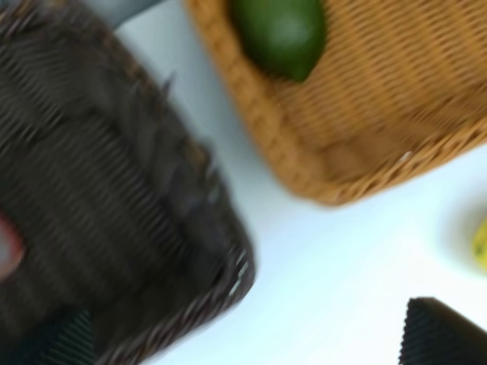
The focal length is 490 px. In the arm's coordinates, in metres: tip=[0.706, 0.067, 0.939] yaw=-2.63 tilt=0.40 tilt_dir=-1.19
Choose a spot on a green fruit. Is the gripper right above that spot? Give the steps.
Green fruit: pixel (281, 27)
Going straight down, the gripper lands at: (219, 237)
Offset right in the image ≈ 0.040 m
Offset up in the image ≈ 0.135 m
Image right, in the arm's axes = (cos(yaw), sin(yaw)) = (cos(-2.63), sin(-2.63)) = (-0.872, -0.490)
Image up, in the arm's axes = (-sin(yaw), cos(yaw)) = (0.490, -0.872)
Move = offset right · image right + offset up · image up = 0.040 · (-0.872, -0.490) + 0.135 · (0.490, -0.872) = (0.031, -0.137) m
New position = tip + move = (0.706, 0.067) + (0.031, -0.137) = (0.737, -0.070) m
Distance to move = √(0.031² + (-0.137)²) = 0.140 m
Lined up (within 0.02 m)? 0.140 ≥ 0.02, so no
